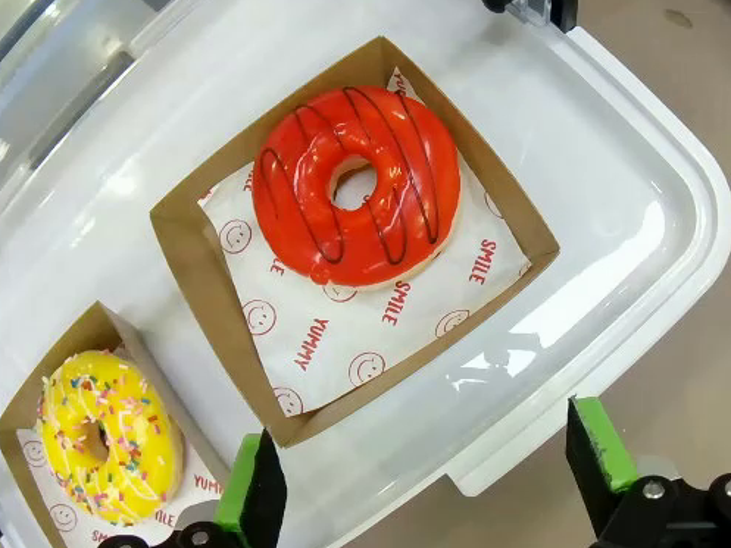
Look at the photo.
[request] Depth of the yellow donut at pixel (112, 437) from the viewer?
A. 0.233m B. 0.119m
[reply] A. 0.233m
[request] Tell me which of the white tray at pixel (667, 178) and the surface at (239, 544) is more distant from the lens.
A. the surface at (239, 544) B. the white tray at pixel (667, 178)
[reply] B. the white tray at pixel (667, 178)
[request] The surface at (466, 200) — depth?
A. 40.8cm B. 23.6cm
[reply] B. 23.6cm
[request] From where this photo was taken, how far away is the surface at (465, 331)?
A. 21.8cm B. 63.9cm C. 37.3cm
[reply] A. 21.8cm
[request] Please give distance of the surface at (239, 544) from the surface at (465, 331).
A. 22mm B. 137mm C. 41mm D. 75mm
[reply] B. 137mm
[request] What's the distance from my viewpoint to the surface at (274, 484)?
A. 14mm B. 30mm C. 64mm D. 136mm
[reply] D. 136mm
